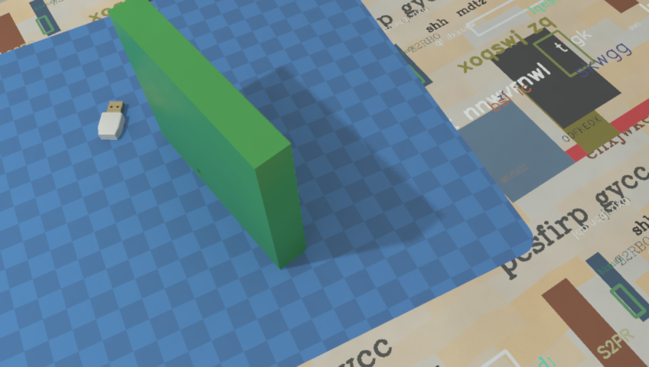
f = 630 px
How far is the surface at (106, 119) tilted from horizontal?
0 deg
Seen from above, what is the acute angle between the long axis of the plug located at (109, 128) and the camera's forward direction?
6 deg
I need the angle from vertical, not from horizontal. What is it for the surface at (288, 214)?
0 deg
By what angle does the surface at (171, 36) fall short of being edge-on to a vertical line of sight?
90 deg
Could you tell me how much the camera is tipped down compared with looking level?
59 deg
